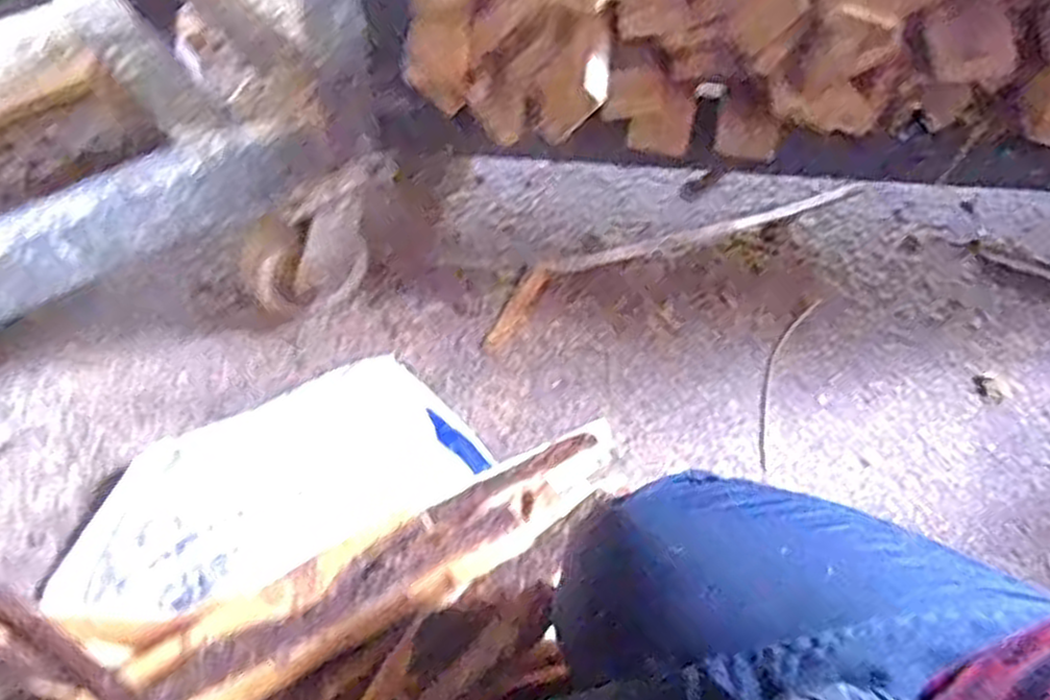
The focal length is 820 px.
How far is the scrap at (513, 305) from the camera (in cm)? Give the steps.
Edge pixels: (543, 266), (490, 352)
Real span ≈ 10.6 cm
Span in the image = sqrt((543 - 490)^2 + (352 - 266)^2) = 101 px
Distance from the camera = focal length * real span / span in the image = 820 * 10.6 / 101 = 86.1 cm
